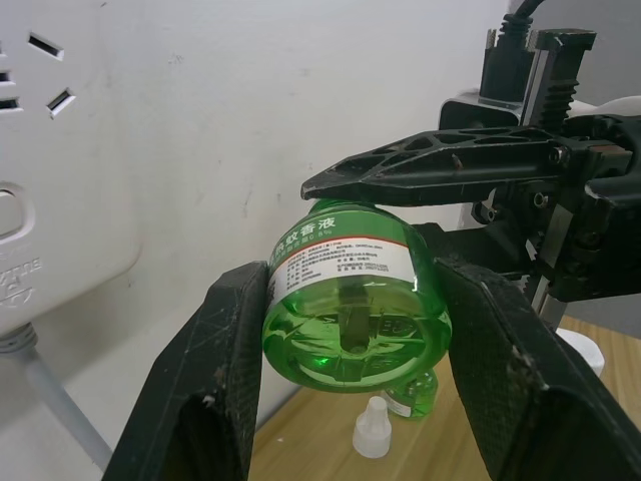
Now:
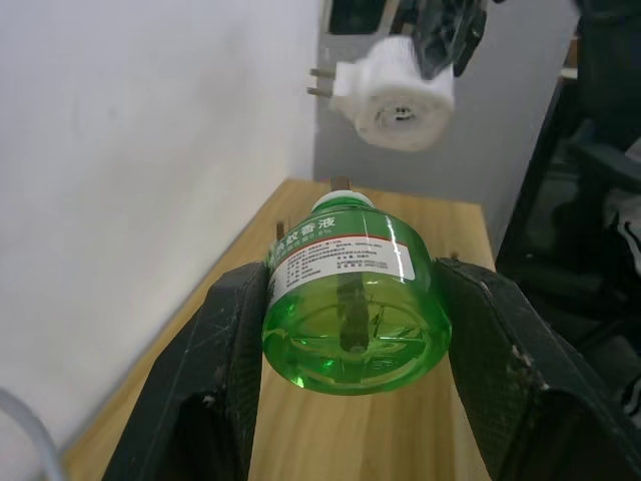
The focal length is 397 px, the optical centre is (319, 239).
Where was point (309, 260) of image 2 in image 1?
moved
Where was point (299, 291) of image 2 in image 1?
moved
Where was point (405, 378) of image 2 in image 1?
on the gripper
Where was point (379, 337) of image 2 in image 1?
moved
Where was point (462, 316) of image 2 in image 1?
on the gripper
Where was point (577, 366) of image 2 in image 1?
on the gripper
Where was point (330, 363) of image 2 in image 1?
moved
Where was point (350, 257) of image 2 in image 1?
moved
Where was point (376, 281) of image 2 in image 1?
moved
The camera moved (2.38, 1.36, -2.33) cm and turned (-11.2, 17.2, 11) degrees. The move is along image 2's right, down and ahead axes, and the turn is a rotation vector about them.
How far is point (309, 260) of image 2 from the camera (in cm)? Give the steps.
Match in image 1: it moved, so can't triangulate
Depth by eye ≈ 8.6 cm
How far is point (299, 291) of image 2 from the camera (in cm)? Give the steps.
Match in image 1: it moved, so can't triangulate
Depth by eye ≈ 8.1 cm
